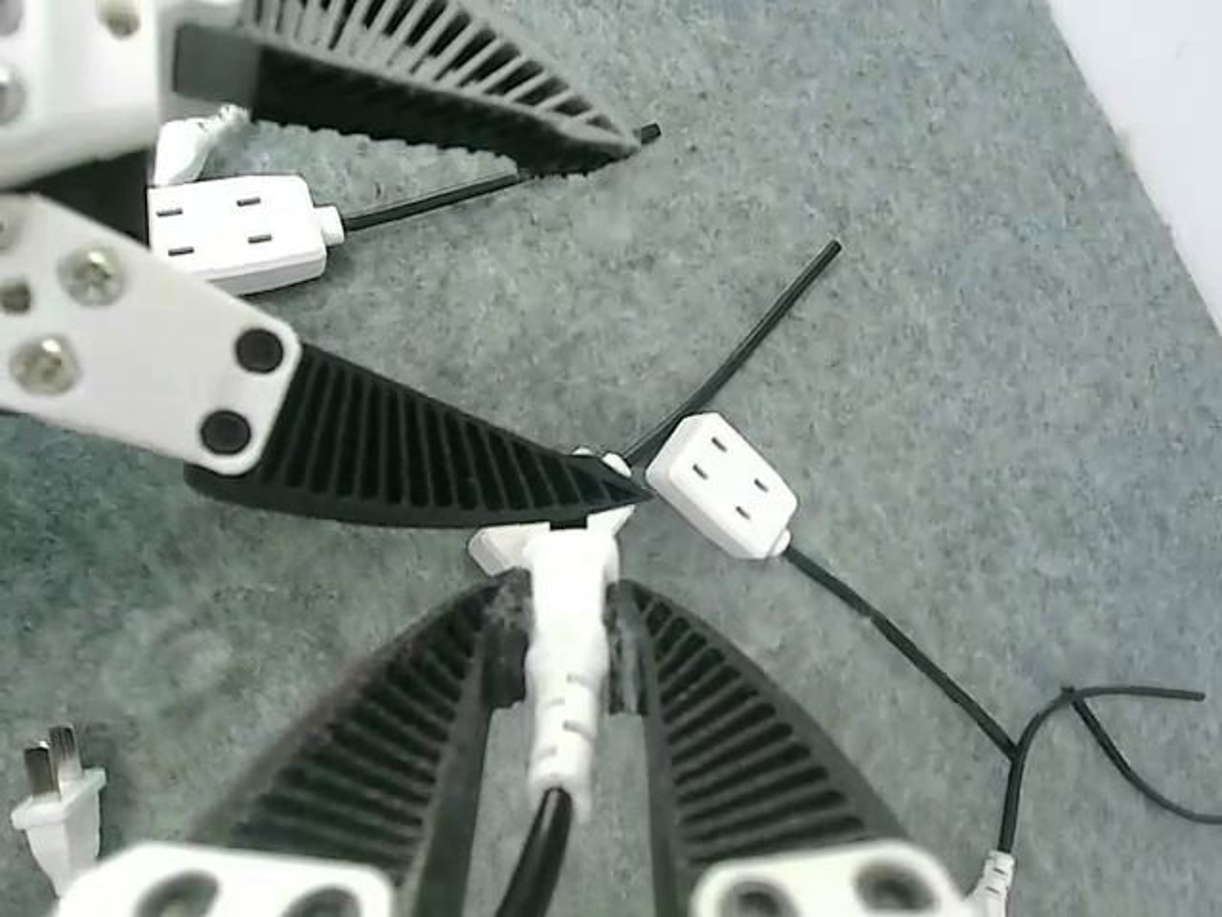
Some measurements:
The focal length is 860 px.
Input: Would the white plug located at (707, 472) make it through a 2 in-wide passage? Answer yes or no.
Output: Yes.
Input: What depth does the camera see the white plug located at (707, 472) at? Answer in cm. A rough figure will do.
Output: 28 cm.
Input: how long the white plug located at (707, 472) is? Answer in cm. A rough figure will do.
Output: 6 cm.
